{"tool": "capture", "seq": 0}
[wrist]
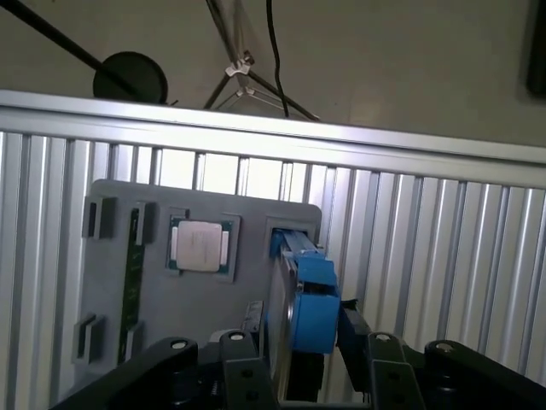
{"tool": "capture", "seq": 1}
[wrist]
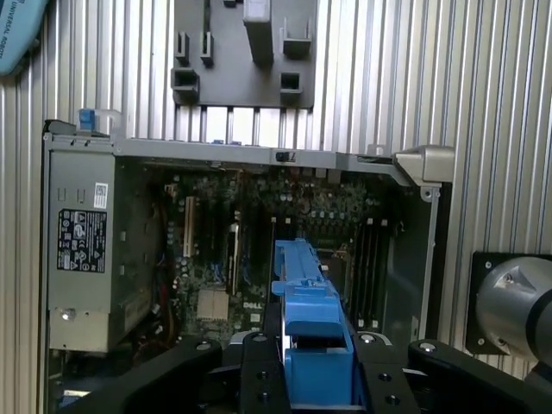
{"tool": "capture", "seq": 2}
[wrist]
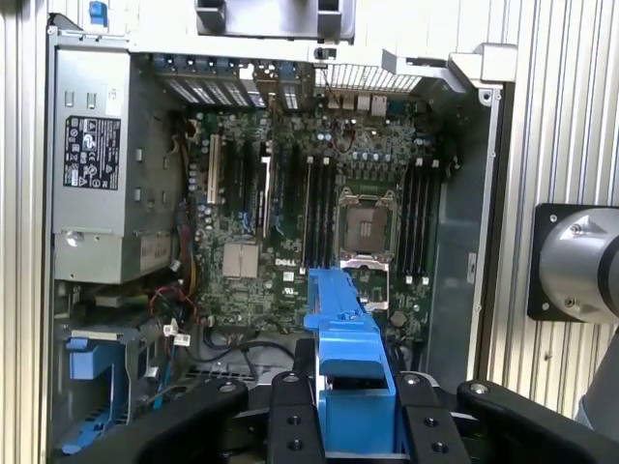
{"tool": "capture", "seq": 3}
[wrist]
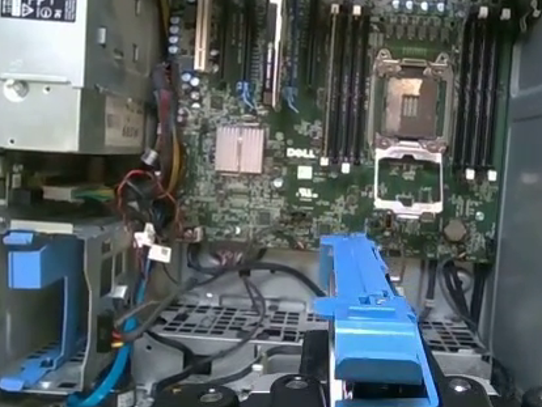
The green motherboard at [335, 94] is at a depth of 48.9 cm.
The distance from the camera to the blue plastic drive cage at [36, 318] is 44.6 cm.
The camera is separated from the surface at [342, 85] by 48.8 cm.
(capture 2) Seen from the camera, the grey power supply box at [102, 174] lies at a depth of 34.9 cm.
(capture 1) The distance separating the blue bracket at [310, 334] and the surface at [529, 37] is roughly 61.9 cm.
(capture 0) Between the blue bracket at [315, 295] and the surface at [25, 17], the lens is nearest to the blue bracket at [315, 295].
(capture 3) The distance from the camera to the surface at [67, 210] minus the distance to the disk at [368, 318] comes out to 29.2 cm.
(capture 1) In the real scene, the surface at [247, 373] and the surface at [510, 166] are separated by 56.9 cm, point to point.
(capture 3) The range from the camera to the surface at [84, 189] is 44.7 cm.
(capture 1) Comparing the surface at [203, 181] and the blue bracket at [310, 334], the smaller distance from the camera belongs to the blue bracket at [310, 334].
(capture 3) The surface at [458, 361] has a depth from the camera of 41.9 cm.
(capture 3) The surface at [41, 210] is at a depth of 40.3 cm.
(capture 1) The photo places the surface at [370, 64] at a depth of 51.1 cm.
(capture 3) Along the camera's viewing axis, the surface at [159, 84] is 43.4 cm out.
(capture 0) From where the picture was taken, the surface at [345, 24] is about 110.7 cm away.
